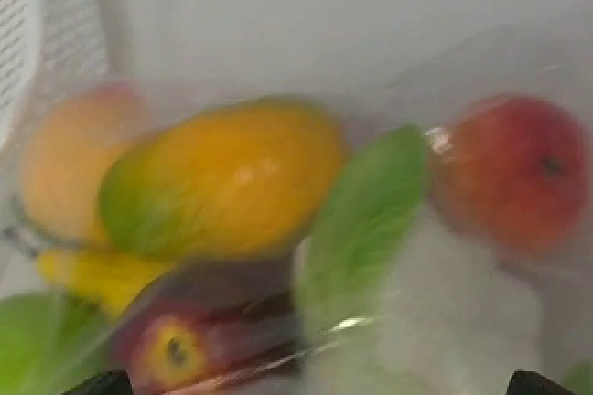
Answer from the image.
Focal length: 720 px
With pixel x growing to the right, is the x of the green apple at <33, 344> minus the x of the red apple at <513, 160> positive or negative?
negative
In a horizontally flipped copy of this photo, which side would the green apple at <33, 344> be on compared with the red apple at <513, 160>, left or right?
right
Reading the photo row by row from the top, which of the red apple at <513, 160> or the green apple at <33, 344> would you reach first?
the red apple
